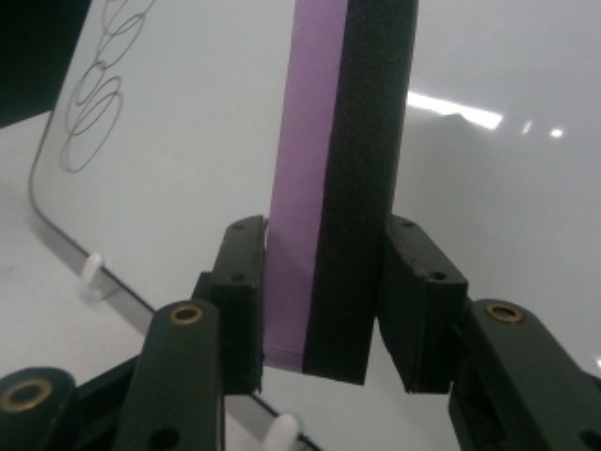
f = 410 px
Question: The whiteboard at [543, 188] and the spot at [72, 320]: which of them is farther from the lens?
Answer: spot at [72, 320]

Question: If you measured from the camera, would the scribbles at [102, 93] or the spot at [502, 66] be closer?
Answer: spot at [502, 66]

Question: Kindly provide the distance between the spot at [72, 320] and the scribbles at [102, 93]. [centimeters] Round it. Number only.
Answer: 16

